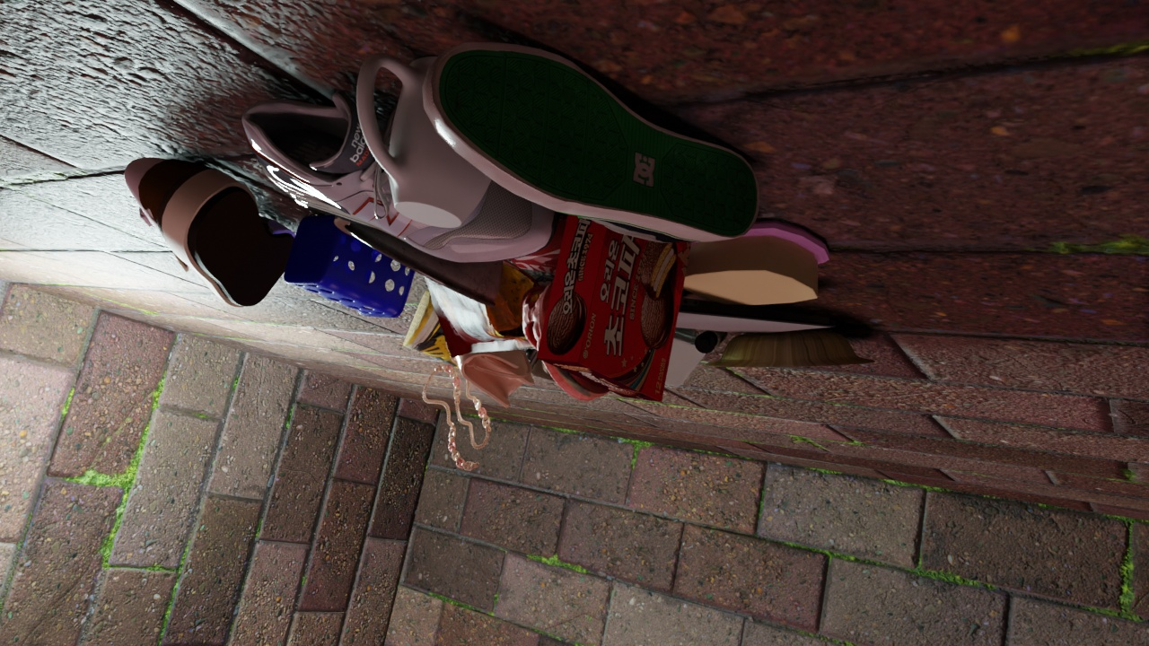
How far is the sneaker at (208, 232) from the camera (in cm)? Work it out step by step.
Edge pixels: (134, 160), (263, 299)
True size parallel to the image plane ~ 21.0 cm
Size in pixels = sqrt((263 - 134)**2 + (299 - 160)**2) = 190 px
Focal length ~ 820 px
Distance from the camera = focal length * true size / size in pixels = 820 * 21.0 / 190 = 90.6 cm
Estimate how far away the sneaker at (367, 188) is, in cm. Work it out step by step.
Edge pixels: (247, 110), (517, 258)
True size parallel to the image plane ~ 22.1 cm
Size in pixels = sqrt((517 - 247)**2 + (258 - 110)**2) = 308 px
Distance from the camera = focal length * true size / size in pixels = 820 * 22.1 / 308 = 58.8 cm
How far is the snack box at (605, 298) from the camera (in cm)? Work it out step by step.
Edge pixels: (590, 220), (590, 399)
True size parallel to the image plane ~ 13.9 cm
Size in pixels = 399 - 220 = 179 px
Distance from the camera = focal length * true size / size in pixels = 820 * 13.9 / 179 = 63.7 cm
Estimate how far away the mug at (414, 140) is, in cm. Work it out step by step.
Edge pixels: (377, 58), (457, 227)
True size parallel to the image plane ~ 11.6 cm
Size in pixels = sqrt((457 - 377)**2 + (227 - 58)**2) = 187 px
Distance from the camera = focal length * true size / size in pixels = 820 * 11.6 / 187 = 50.9 cm
